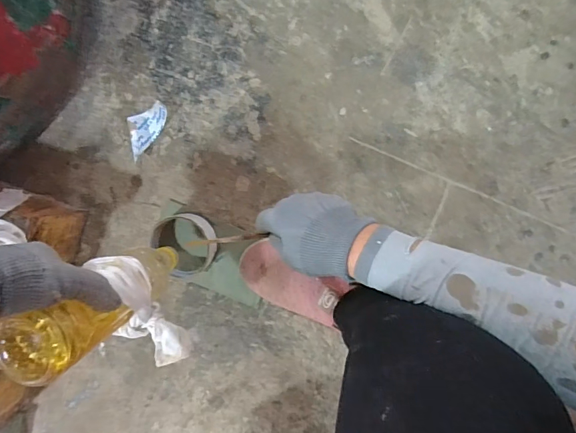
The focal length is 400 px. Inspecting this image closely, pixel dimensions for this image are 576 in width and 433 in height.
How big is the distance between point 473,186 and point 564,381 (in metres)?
0.325

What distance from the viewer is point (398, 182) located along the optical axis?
53.9 cm

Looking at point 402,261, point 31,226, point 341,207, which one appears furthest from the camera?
point 31,226

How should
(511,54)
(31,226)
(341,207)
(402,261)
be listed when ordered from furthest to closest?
(511,54) → (31,226) → (341,207) → (402,261)

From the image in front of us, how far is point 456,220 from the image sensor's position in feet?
1.775

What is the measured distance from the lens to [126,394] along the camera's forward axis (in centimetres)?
56.8

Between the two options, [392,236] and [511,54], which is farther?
[511,54]

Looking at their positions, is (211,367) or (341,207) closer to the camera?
(341,207)

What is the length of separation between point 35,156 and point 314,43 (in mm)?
419

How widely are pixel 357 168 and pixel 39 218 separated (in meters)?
0.393

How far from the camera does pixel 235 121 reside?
1.762 feet

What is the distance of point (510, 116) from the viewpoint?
20.96 inches

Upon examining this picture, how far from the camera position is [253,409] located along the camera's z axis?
0.565m

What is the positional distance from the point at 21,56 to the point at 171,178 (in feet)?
0.711

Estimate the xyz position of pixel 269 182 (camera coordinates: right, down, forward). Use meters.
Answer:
(-0.026, -0.047, 0.541)

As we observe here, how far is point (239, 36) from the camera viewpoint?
530 mm

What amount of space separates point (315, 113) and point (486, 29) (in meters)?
0.249

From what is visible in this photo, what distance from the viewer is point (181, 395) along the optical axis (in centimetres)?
56.4

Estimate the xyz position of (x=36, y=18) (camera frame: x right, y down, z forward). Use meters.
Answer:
(-0.274, -0.215, 0.418)

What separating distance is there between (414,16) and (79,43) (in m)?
0.448

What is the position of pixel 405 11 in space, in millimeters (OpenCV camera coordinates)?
(156, -274, 527)

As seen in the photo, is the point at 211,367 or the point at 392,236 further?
the point at 211,367

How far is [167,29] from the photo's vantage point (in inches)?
20.94
